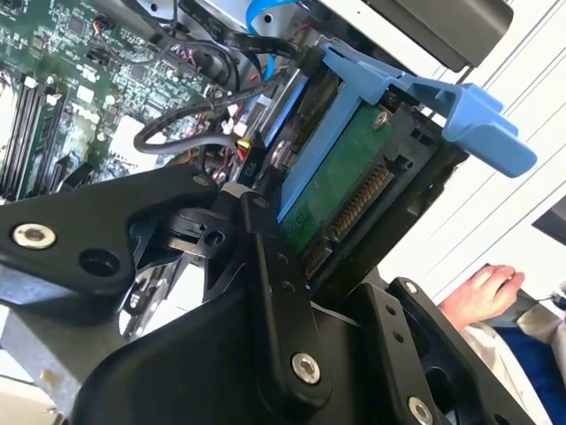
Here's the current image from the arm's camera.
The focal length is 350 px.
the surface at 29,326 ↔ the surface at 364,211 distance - 3 inches
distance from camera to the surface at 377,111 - 4 inches
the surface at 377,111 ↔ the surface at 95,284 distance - 4 inches
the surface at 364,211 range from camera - 4 inches
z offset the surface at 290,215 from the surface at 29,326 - 3 inches
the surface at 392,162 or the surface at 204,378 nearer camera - the surface at 204,378
